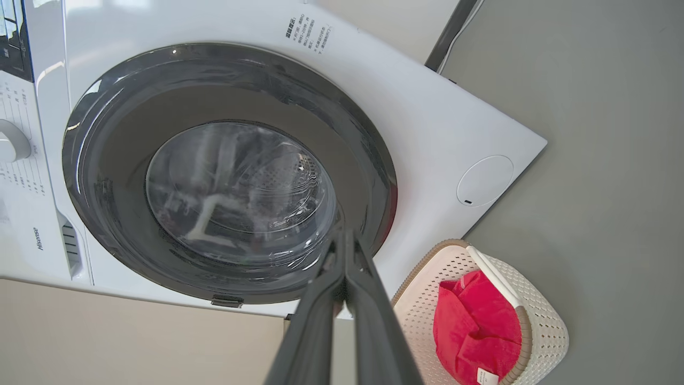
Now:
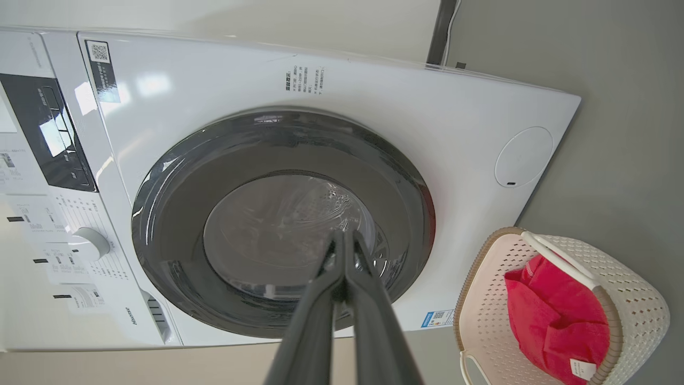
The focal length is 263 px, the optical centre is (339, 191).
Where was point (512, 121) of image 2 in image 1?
[487, 143]
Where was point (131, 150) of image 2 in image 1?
[88, 46]
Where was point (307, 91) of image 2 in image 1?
[307, 45]
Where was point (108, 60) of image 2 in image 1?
out of view
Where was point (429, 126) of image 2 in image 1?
[414, 124]
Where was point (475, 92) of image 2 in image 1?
[464, 105]
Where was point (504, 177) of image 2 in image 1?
[464, 194]
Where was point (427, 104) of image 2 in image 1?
[419, 102]
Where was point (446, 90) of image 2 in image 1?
[440, 94]
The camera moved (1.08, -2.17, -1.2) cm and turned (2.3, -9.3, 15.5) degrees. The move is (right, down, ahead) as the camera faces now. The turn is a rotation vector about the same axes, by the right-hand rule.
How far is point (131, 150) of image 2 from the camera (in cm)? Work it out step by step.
In image 1: (88, 46)
Lens distortion: too large to triangulate
Depth ≈ 33.5 cm
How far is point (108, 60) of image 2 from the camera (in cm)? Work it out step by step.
In image 1: out of view, so can't triangulate
Depth ≈ 27.9 cm
